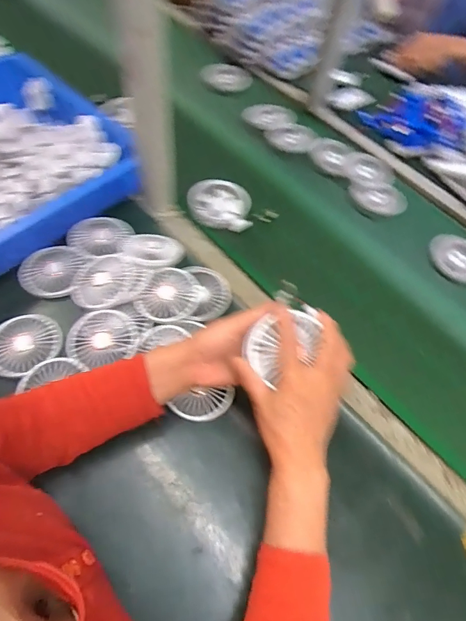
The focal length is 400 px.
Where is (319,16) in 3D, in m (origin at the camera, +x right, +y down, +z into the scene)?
(0.223, -0.759, 1.035)

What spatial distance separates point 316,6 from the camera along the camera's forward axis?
102.5 centimetres

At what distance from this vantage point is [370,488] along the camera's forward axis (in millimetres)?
472

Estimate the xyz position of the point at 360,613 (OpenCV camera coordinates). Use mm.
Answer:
(136, 324, 427)

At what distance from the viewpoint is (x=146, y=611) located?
0.413m

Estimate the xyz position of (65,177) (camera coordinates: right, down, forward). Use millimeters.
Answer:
(-249, -197, 595)

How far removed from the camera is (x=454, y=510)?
47.8cm

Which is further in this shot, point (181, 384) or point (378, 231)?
point (378, 231)

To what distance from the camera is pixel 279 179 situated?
2.699 ft

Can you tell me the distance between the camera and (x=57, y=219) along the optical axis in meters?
0.571

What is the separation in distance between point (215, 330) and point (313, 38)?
885mm

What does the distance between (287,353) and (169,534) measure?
0.802 ft

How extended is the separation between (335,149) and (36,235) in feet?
1.899

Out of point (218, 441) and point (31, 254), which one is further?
point (31, 254)

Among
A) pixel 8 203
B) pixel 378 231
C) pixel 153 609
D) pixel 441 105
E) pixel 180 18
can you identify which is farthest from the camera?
pixel 180 18

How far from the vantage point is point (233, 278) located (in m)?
0.651

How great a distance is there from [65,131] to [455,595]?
83.4 cm

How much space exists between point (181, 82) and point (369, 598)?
1149mm

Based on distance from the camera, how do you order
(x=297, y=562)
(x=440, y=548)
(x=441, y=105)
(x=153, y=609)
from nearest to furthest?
(x=297, y=562) < (x=153, y=609) < (x=440, y=548) < (x=441, y=105)

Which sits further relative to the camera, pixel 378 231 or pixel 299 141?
pixel 299 141

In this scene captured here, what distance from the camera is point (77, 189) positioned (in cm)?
57.2

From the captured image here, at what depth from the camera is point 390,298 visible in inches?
26.24

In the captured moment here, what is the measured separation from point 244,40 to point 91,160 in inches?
21.46
